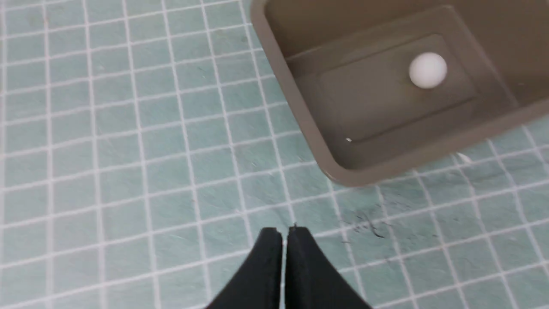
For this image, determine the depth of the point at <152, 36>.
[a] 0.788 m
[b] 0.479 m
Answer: [b]
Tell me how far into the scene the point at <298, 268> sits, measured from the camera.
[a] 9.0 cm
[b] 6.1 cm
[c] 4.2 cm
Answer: [a]
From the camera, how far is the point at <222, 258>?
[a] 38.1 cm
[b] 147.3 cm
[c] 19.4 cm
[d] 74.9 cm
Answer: [a]
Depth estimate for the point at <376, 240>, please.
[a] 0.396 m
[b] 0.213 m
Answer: [a]
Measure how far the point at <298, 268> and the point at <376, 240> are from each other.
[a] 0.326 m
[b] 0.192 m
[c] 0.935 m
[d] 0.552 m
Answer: [a]
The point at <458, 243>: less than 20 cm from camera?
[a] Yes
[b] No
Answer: [b]
